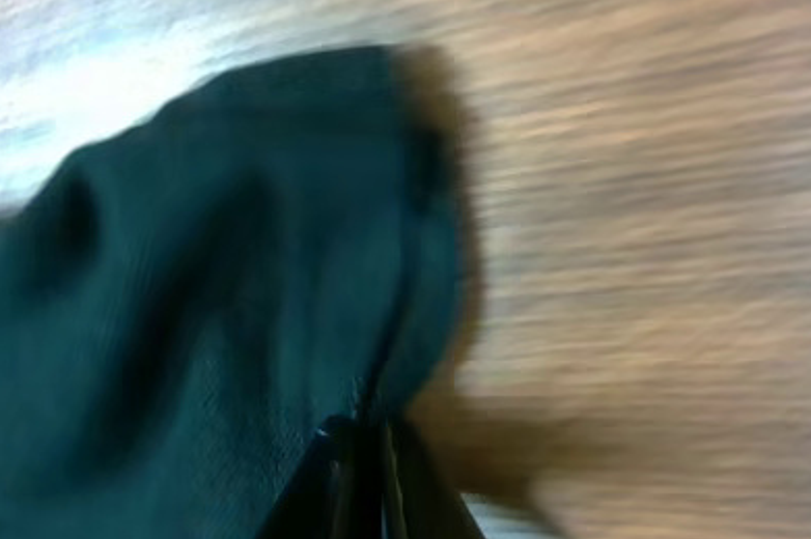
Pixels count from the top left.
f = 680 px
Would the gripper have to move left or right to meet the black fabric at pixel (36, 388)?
left
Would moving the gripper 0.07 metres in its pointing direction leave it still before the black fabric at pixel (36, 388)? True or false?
False
